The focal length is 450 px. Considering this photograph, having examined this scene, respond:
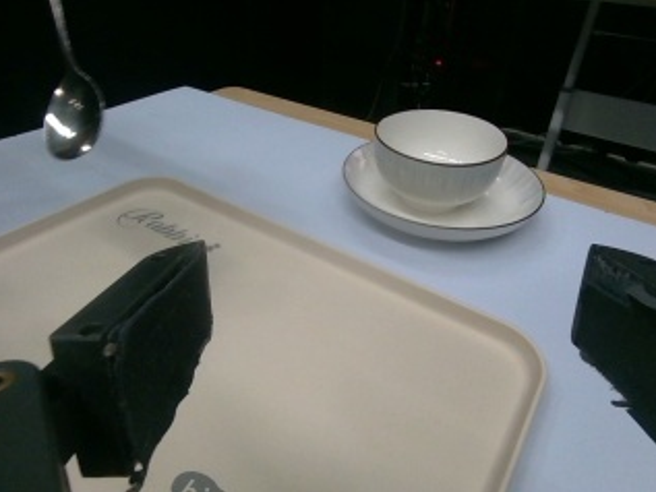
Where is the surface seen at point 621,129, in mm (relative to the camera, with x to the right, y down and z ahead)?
(1042, -415, 1541)

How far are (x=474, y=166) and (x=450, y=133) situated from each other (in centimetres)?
9.6

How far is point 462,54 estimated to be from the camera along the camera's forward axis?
196.3 centimetres

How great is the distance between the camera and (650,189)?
1.779 m

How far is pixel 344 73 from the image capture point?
72.05 inches

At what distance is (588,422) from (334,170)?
1.070 feet

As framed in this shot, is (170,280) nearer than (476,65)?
Yes

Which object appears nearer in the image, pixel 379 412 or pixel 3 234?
pixel 379 412

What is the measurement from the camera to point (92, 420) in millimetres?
67

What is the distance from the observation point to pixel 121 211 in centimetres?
39.7

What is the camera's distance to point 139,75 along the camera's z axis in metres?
1.075

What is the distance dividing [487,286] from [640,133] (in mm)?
1587

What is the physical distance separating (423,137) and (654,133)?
1.504m

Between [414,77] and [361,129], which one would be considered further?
[414,77]

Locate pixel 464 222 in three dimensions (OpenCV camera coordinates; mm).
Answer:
(118, -20, 382)

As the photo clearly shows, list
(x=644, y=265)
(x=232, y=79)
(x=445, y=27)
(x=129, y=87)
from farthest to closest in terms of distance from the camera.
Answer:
(x=445, y=27), (x=232, y=79), (x=129, y=87), (x=644, y=265)

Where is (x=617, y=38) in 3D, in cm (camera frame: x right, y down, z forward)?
(107.7, -77.4, 161.3)

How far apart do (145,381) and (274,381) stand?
19.6cm

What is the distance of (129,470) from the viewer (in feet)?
0.228

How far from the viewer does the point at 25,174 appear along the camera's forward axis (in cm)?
45.2

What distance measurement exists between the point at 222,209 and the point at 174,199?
53 mm

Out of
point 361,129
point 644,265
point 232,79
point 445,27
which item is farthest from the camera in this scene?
point 445,27

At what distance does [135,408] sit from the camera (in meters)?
0.069
